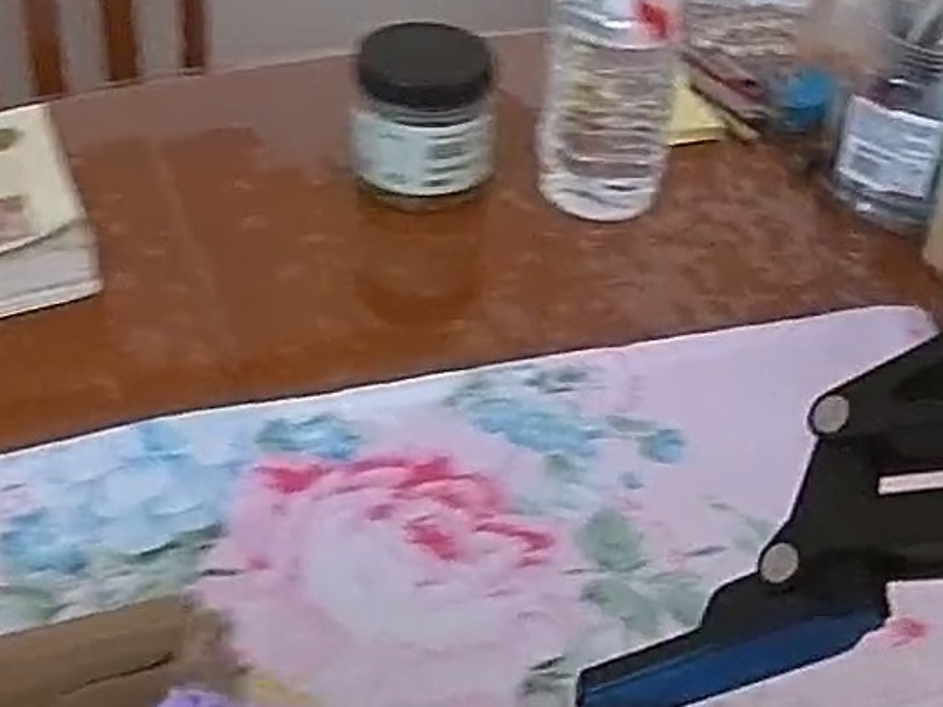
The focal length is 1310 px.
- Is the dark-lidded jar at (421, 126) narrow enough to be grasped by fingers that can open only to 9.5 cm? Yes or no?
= yes
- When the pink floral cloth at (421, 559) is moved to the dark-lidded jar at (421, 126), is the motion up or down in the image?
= up
